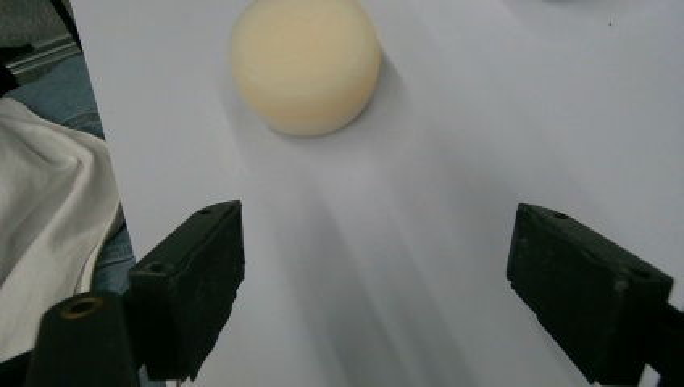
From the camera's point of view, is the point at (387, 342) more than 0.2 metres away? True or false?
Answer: false
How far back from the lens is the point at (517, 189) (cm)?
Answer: 15.0 centimetres
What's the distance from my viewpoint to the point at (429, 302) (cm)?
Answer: 13.9 centimetres
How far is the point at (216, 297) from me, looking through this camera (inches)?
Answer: 3.1 inches
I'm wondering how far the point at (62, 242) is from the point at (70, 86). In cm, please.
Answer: 16.8 centimetres
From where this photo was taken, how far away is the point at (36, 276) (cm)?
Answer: 22.0 centimetres
